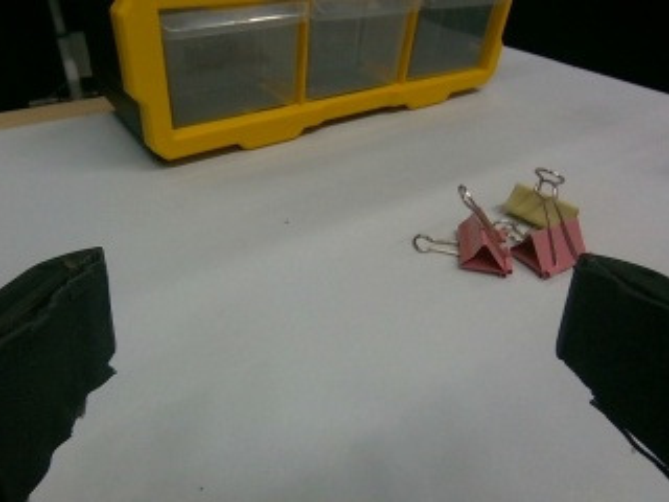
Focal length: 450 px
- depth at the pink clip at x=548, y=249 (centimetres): 26
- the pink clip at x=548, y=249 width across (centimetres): 3
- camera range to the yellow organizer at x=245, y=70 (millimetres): 340
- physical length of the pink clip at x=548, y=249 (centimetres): 4
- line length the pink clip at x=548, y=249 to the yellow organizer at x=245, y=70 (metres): 0.24
